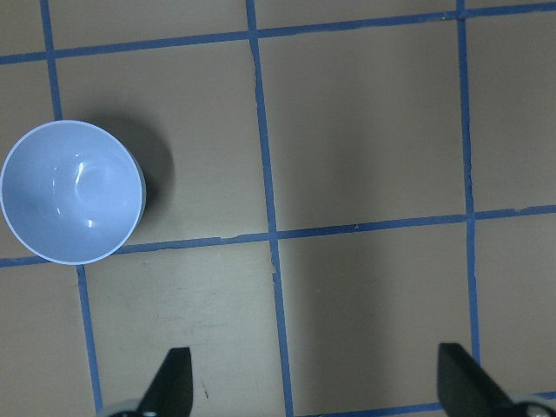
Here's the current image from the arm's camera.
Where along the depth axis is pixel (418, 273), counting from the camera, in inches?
20
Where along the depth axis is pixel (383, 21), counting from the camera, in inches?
19
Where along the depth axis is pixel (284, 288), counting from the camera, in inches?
20
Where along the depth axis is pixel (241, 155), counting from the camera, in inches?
19
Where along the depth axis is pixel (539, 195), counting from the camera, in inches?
19
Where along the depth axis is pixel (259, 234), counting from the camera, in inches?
20
